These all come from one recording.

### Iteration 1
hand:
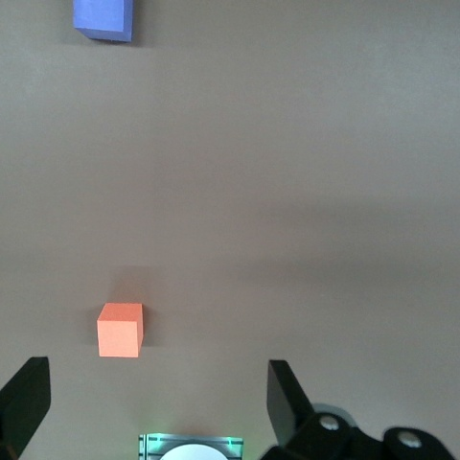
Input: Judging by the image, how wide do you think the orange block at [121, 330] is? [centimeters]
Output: 7.0 centimetres

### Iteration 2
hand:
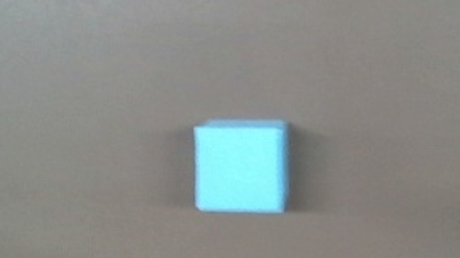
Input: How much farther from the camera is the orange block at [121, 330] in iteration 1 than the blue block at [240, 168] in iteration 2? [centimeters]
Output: 12.6 centimetres
